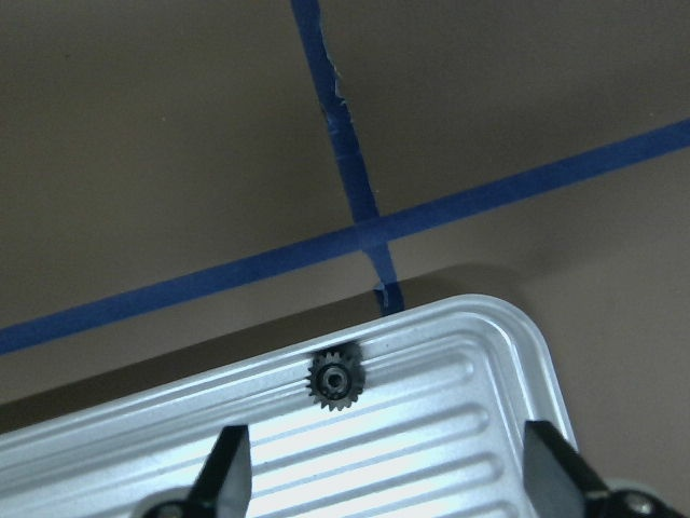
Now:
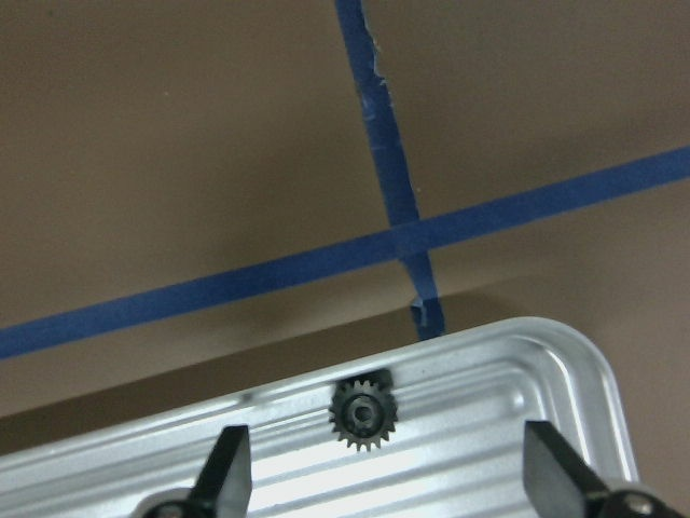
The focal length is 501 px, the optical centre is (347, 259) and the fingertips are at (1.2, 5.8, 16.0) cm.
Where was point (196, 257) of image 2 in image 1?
[193, 254]
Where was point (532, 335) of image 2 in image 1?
[478, 310]
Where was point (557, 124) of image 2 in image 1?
[492, 131]
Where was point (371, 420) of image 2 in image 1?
[342, 386]
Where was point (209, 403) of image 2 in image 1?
[206, 374]
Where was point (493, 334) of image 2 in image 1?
[444, 309]
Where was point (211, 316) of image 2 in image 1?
[208, 303]
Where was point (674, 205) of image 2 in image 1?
[597, 196]
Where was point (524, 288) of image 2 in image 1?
[471, 271]
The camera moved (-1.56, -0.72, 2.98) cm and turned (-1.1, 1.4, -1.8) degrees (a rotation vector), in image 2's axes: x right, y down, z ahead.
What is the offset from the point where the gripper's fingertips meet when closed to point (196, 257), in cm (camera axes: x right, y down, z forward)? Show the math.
In image 1: (193, 254)
Lens distortion: small
Without the rotation = (193, 254) rotated by (1.1, -1.4, 1.8) degrees = (180, 239)
Disparity in y = 239 - 257 = -18 px
Pixels from centre = 239 - 259 = -20 px
Depth = (focal length * move down - pixels from centre * move ahead) / disparity = (501 * (-0.72) - (-20) * 2.98) / (-18) = (-360.72 - (-59.6)) / (-18) = -301.12 / (-18) = 16.7 cm
Right of the camera = (x - centre x) * depth / focal length = (196 - 347) * 16.7 / 501 = -5.0 cm
Down from the camera = (y - centre y) * depth / focal length = (257 - 259) * 16.7 / 501 = -0.1 cm
Offset = (right, down, depth) - fingertips = (-5.0, -0.1, 16.7) - (1.2, 5.8, 16.0) = (-6.2, -5.9, 0.7) cm
Between the fingers? no
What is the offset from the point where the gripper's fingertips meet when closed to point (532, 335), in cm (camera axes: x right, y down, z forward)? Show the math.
In image 1: (478, 310)
Lens distortion: small
Without the rotation = (478, 310) rotated by (1.1, -1.4, 1.8) degrees = (463, 304)
Disparity in x = 463 - 532 = -69 px
Pixels from centre = 463 - 347 = 116 px
Depth = (focal length * move right - pixels from centre * move ahead) / disparity = (501 * (-1.56) - 116 * 2.98) / (-69) = (-781.56 - 345.68) / (-69) = -1127.24 / (-69) = 16.3 cm
Right of the camera = (x - centre x) * depth / focal length = (532 - 347) * 16.3 / 501 = 6.0 cm
Down from the camera = (y - centre y) * depth / focal length = (335 - 259) * 16.3 / 501 = 2.5 cm
Offset = (right, down, depth) - fingertips = (6.0, 2.5, 16.3) - (1.2, 5.8, 16.0) = (4.8, -3.3, 0.3) cm
Between the fingers? no
